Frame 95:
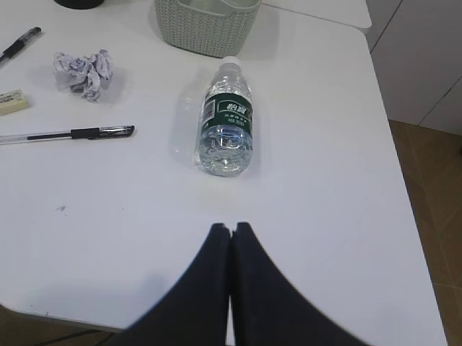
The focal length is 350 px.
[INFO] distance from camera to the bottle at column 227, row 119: 15.4 in
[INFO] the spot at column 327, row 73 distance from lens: 22.9 in
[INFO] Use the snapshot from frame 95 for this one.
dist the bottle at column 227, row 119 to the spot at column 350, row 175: 7.2 in
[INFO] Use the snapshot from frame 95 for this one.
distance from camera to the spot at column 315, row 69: 23.0 in
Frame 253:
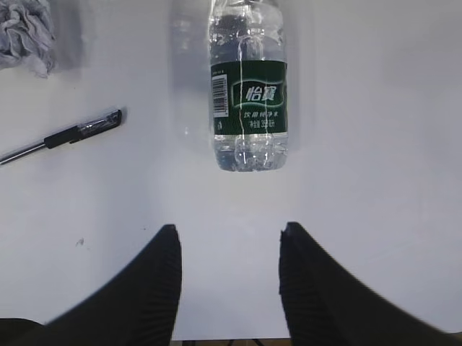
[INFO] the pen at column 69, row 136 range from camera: 12.0 in
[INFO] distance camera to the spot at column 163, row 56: 12.2 in
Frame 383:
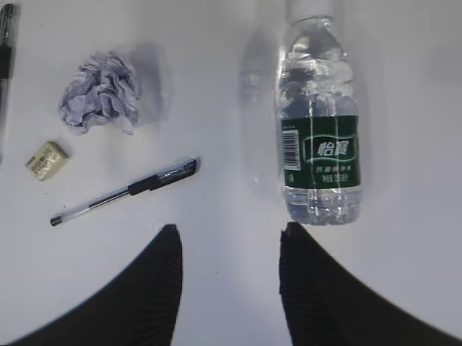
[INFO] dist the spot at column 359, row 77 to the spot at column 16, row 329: 16.3 in
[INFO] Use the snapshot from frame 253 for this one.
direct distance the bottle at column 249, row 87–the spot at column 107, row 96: 5.2 in
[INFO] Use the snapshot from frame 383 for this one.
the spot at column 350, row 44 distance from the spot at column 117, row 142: 9.1 in
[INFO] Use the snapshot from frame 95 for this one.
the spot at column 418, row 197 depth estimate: 55.1 in
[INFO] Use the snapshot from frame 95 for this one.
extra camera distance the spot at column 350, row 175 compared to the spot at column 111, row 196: 3.4 in
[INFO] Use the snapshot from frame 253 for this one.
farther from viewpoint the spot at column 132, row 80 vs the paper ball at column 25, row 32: the spot at column 132, row 80
